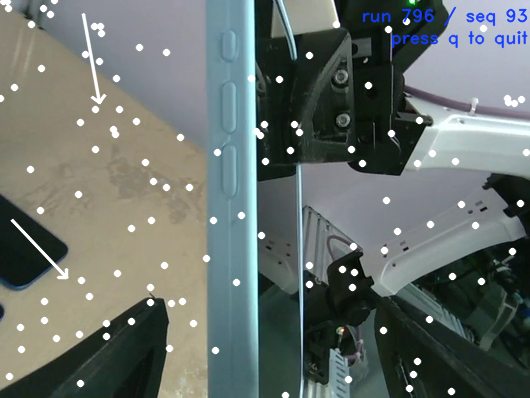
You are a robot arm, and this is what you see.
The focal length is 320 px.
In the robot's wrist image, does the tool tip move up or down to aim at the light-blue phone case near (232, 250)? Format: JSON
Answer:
{"result": "up"}
